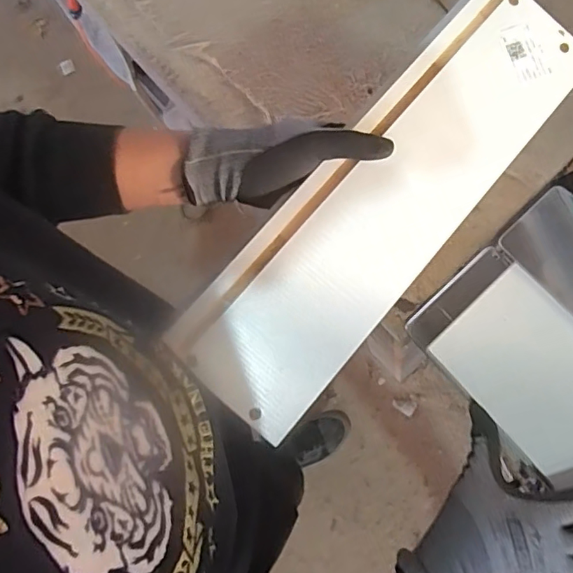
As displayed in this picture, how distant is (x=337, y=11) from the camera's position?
65.5 cm

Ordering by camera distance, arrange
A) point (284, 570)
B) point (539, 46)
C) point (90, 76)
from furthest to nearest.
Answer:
point (90, 76) → point (284, 570) → point (539, 46)

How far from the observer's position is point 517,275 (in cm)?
49.7

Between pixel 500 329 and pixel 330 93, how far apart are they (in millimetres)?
352

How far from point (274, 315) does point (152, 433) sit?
0.445 ft

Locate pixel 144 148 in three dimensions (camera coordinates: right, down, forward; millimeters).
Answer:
(-116, -119, 442)

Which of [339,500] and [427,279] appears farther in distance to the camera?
[339,500]

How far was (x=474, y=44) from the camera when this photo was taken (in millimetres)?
422

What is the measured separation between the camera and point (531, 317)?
0.492 meters

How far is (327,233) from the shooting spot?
44.2cm

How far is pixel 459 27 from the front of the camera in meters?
0.423

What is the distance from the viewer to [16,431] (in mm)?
259

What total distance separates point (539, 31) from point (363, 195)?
0.773ft

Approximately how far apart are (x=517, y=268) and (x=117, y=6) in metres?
0.645

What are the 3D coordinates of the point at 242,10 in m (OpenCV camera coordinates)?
(-0.062, -0.387, 0.683)

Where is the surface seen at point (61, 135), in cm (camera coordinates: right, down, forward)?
(-18.6, -13.2, 45.7)

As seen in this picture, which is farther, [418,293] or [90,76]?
[90,76]

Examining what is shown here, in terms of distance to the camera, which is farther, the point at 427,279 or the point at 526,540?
the point at 427,279

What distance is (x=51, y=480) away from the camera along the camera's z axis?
10.56 inches

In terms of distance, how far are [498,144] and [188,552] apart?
380 mm

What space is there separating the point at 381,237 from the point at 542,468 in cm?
25.6

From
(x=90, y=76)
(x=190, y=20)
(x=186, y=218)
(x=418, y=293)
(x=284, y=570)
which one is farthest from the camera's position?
(x=90, y=76)

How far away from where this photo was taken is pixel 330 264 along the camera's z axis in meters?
0.444
